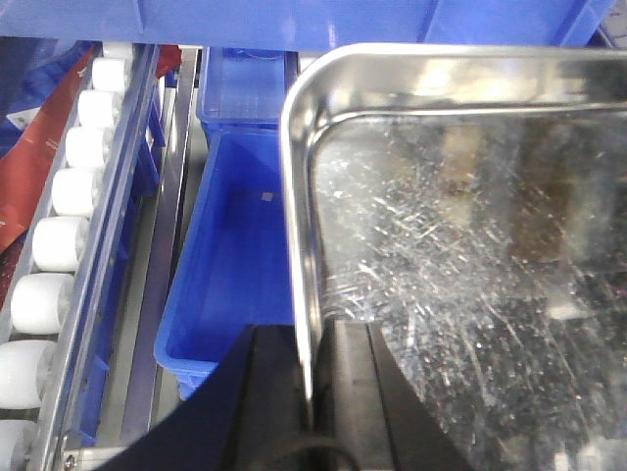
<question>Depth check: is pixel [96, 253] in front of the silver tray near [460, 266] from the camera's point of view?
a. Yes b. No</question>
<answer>b</answer>
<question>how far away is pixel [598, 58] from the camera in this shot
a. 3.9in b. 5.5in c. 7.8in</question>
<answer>c</answer>
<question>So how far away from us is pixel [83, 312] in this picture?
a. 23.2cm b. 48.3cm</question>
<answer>a</answer>
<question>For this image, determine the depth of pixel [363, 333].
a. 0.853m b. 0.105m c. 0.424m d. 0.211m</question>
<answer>b</answer>
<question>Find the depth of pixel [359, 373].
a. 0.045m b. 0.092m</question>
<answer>b</answer>
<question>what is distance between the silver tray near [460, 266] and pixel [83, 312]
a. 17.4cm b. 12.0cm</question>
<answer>a</answer>
